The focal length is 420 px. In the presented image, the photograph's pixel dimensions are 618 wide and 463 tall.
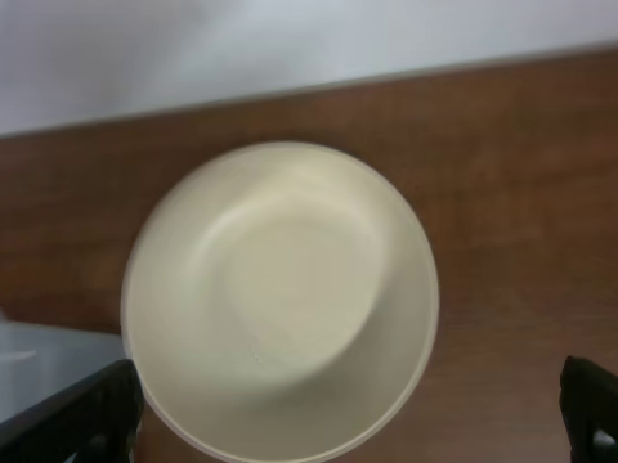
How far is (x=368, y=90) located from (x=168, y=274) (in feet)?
0.69

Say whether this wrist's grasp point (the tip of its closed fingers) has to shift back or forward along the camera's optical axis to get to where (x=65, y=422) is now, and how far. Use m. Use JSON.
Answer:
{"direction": "back", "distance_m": 0.020}

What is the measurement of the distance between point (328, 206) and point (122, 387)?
237 millimetres

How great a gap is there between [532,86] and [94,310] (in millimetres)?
384

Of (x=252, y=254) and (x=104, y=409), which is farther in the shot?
(x=252, y=254)

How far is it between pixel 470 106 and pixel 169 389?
299mm

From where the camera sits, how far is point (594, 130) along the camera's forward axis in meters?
0.29

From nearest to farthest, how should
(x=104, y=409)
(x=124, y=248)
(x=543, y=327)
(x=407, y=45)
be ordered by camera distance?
(x=104, y=409), (x=543, y=327), (x=407, y=45), (x=124, y=248)

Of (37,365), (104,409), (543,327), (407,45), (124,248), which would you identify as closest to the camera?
(104,409)

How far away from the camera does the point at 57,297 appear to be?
349 mm

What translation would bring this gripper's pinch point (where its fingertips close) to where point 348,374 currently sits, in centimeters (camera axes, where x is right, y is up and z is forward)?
(2.1, -6.6, 19.6)

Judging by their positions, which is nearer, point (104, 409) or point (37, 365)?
point (104, 409)

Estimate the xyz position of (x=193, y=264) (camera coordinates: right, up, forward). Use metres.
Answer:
(-0.085, -0.025, 0.320)

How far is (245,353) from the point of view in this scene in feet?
1.00

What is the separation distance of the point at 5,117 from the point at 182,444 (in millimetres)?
304

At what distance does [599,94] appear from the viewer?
0.30 meters

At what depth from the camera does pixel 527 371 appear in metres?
0.27

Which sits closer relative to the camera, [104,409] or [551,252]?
[104,409]

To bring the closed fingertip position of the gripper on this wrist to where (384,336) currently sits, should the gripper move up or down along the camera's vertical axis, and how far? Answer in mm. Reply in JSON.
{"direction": "down", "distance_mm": 38}

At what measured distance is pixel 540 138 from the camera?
0.30m

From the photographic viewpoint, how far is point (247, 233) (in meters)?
0.33

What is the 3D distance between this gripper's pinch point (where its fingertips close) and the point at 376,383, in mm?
201

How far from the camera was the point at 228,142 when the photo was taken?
1.148 ft

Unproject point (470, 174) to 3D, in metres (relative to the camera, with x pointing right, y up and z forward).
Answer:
(0.122, 0.043, 0.305)

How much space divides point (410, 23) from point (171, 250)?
231mm

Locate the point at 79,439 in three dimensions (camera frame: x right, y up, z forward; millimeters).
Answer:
(-41, -37, 78)

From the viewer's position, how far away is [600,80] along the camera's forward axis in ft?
0.99
